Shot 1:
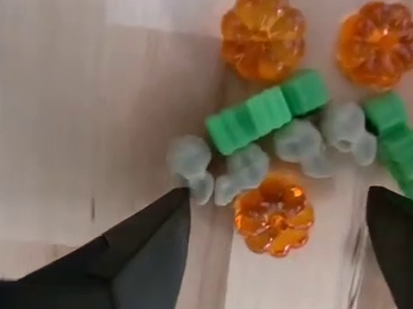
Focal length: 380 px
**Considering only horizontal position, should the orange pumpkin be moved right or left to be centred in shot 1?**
left

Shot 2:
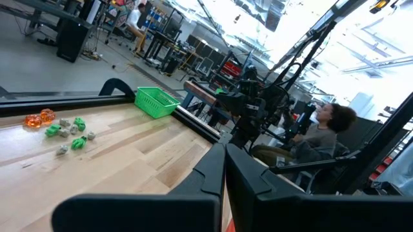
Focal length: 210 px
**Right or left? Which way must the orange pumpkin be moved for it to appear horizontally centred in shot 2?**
right

